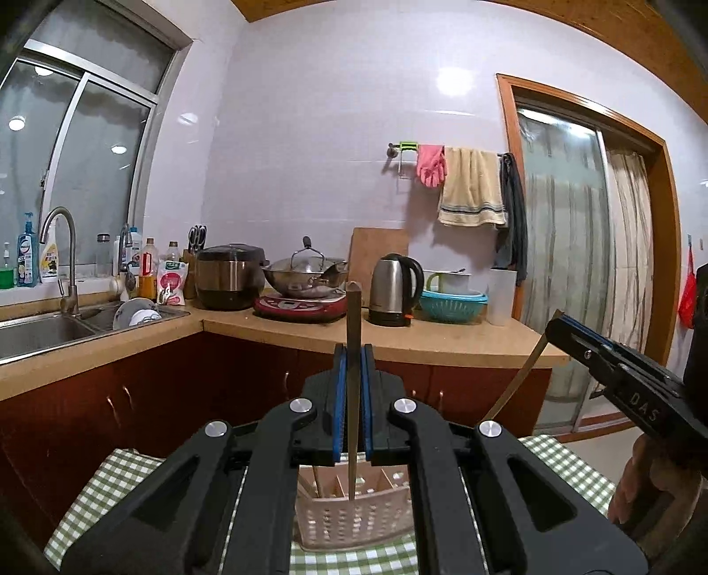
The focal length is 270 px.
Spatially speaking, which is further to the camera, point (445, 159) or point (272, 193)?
point (272, 193)

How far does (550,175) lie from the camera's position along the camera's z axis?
48.35 inches

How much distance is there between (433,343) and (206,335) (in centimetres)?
71.3

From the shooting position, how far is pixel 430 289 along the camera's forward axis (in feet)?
3.294

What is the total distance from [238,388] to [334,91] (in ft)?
4.847

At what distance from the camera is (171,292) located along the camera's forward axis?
931mm

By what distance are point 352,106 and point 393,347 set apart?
121.2 centimetres

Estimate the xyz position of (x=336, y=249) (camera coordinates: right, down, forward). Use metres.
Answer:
(-0.086, -0.171, 1.274)

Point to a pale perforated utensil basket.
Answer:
(354, 522)

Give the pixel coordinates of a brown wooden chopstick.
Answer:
[353, 310]

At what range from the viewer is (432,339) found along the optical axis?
74.2cm

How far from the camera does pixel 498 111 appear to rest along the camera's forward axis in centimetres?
104.6

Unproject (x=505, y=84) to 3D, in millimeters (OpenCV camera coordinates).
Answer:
(814, -1086, 998)

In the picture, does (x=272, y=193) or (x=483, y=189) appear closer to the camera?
(x=483, y=189)

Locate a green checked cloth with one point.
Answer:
(106, 487)

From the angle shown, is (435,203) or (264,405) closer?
(264,405)

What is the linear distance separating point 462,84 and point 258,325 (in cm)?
149.4

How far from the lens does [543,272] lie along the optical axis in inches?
50.81

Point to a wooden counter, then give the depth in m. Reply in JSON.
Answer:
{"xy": [443, 341], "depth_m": 0.727}

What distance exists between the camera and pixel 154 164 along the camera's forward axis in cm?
100.4

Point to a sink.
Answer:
(40, 332)

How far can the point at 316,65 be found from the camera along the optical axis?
1.215 metres
